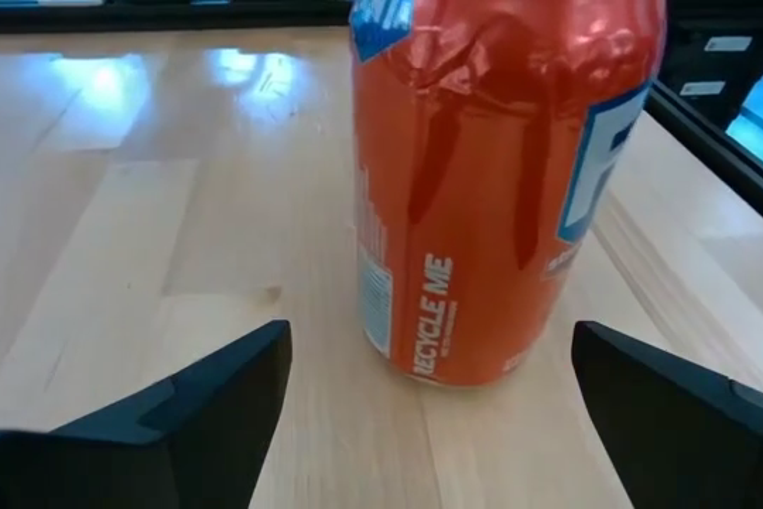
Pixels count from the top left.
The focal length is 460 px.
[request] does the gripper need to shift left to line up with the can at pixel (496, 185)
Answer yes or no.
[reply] No
